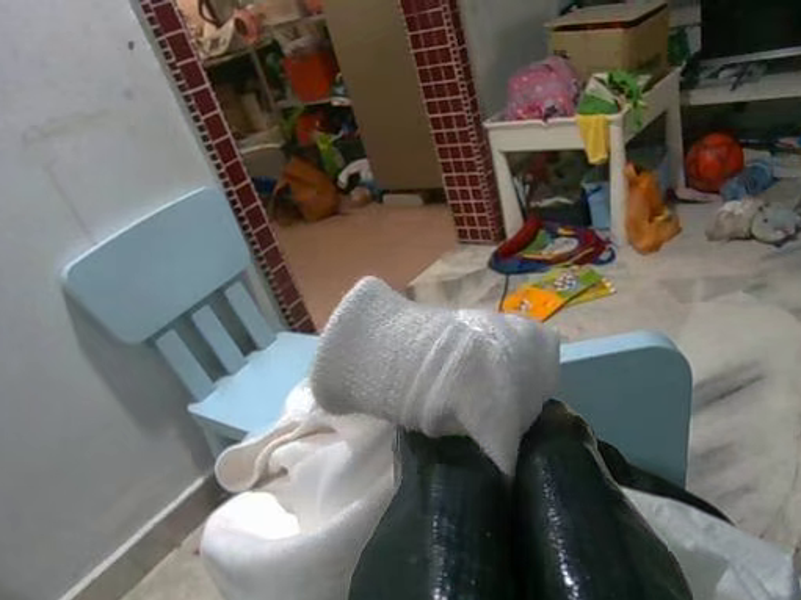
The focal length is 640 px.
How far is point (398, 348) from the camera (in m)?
0.08
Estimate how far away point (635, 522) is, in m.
0.06
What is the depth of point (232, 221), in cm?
129.2
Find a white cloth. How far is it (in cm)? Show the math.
Location: (439, 372)
Opposite edges: (415, 427), (457, 311)
Span in pixels = √((457 - 415)² + (427 - 311)²) = 123 px
Physical span ≈ 1.6 cm
Distance = focal length · physical span / span in pixels = 640 · 1.6 / 123 = 8.3 cm
